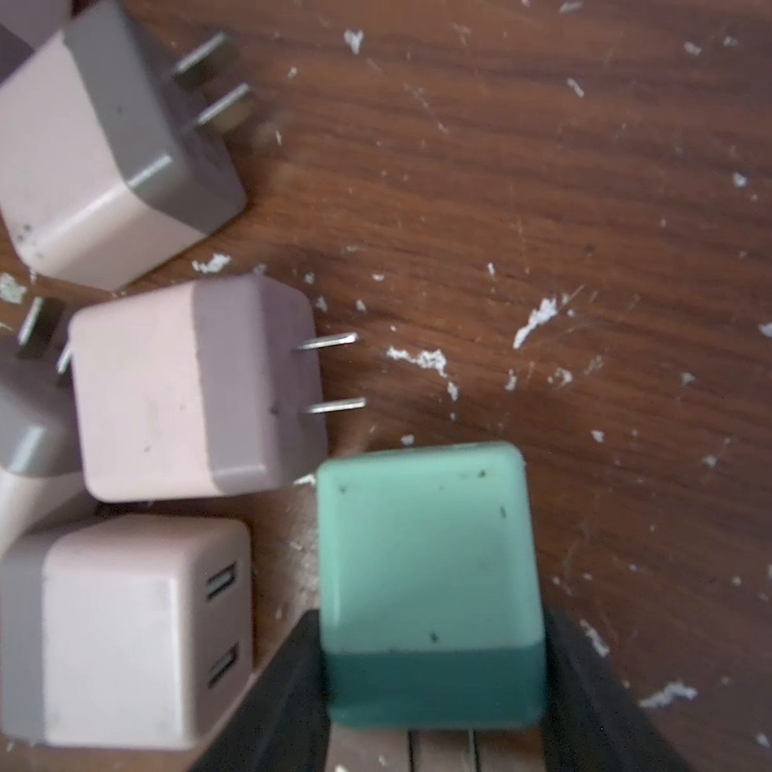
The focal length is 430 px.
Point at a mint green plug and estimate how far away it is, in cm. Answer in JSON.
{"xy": [427, 558], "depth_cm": 8.0}
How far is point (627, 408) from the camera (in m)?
0.104
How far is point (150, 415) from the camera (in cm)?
9.7
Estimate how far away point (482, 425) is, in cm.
10.9
